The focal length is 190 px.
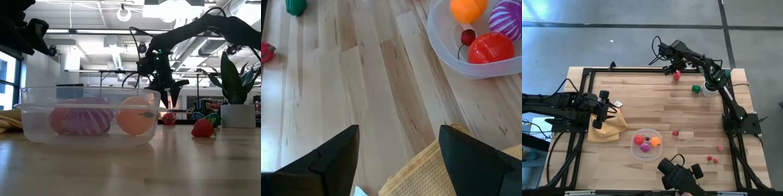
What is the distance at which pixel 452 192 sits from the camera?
198mm

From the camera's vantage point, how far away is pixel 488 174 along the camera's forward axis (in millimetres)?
66

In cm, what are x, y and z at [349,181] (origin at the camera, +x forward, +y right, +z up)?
(8.5, -1.9, -3.8)

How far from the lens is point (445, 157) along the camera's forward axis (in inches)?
3.85

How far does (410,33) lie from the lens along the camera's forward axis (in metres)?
0.363

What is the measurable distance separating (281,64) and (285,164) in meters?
0.244

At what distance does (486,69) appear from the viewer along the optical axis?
9.95 inches

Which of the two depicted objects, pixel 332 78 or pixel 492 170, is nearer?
pixel 492 170

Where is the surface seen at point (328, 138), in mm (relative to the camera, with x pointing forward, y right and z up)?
(322, -106, -68)

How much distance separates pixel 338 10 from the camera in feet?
1.534

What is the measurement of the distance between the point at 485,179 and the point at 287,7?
1.938 ft

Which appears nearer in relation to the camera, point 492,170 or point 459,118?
point 492,170

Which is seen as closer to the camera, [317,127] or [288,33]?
[317,127]

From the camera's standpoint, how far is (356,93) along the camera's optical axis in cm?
34.3

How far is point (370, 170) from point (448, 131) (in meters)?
0.210

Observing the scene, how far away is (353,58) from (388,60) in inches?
2.99

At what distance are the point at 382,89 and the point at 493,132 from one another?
17.7 centimetres

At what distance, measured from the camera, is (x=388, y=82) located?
33.2 centimetres

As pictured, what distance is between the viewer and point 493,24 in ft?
0.870

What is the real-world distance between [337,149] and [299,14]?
552 millimetres

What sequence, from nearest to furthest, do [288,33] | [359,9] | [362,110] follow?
[362,110] < [359,9] < [288,33]

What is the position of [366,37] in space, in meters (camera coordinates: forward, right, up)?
(0.397, -0.052, 0.125)

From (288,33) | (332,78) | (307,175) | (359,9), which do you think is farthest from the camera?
(288,33)
